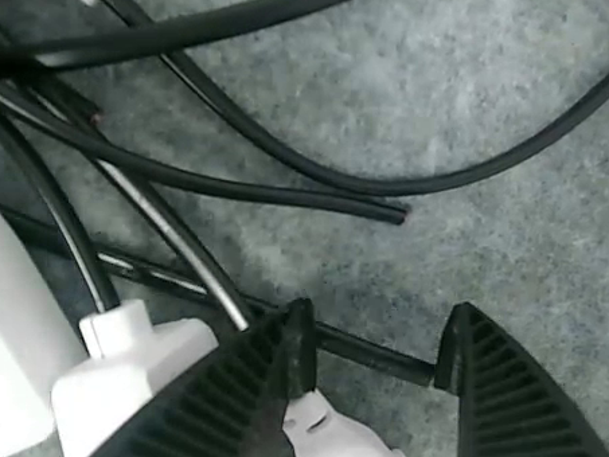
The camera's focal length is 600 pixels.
point-to-point distance the surface at [359, 329]–the surface at [596, 227]: 58 millimeters.
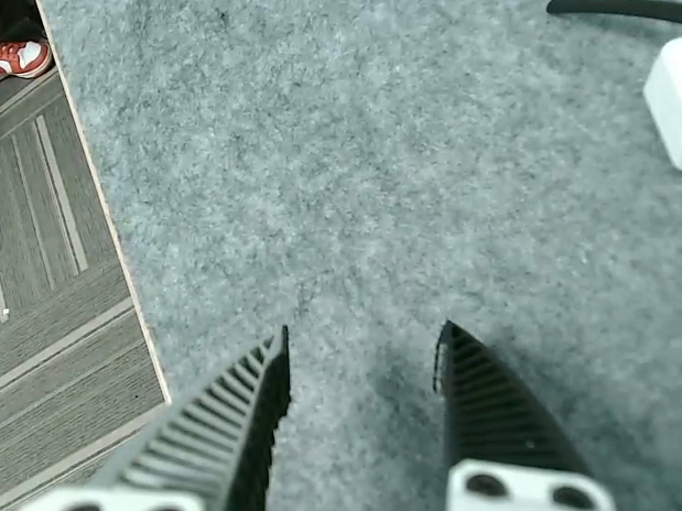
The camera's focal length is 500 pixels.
point-to-point distance the white socket at [679, 112]–the surface at [496, 26]: 65 millimeters.
